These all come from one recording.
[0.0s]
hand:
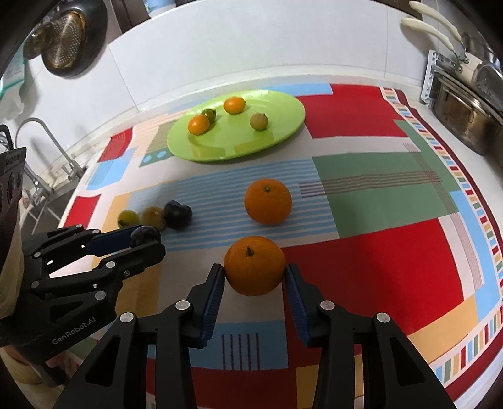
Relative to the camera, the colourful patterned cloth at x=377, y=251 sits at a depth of 5.6in.
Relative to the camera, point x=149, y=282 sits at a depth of 6.3in.
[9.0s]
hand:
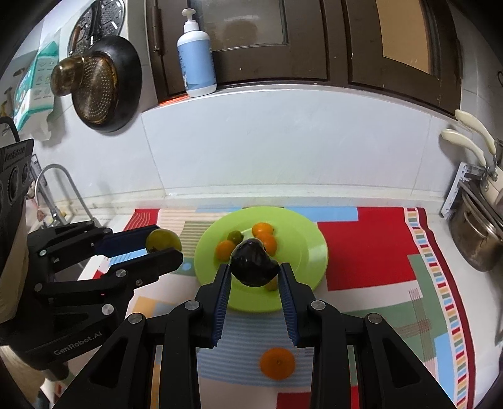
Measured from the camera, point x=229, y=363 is 7.4in away.
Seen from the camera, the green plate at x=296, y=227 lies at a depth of 13.7in.
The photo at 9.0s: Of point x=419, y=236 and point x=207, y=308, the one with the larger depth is point x=419, y=236.
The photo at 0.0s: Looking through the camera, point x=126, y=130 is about 14.2in away.
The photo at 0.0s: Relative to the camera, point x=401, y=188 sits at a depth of 6.8in.
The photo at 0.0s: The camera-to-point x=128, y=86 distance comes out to 11.4in.
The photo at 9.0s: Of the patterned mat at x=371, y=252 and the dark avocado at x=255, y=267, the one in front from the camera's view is the dark avocado.
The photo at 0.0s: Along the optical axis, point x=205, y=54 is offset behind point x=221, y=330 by 5.4in.
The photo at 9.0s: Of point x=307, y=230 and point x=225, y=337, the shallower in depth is point x=225, y=337.
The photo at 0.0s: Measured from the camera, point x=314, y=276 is 5.6in away.
